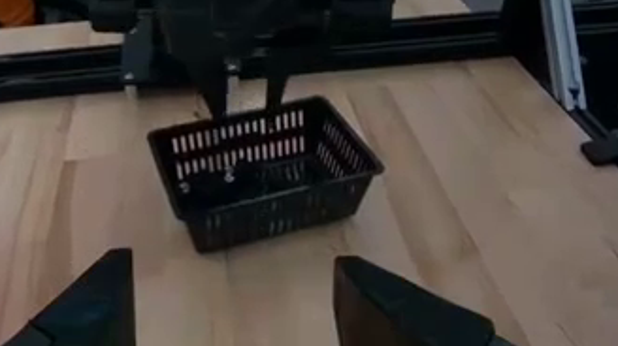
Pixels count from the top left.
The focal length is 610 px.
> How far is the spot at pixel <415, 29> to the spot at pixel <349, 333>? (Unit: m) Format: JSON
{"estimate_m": 0.649}
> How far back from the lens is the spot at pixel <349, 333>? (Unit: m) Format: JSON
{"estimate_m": 0.102}
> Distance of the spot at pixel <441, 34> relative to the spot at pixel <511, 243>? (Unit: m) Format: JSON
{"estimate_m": 0.312}
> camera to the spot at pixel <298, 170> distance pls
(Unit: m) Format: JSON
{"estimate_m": 0.533}
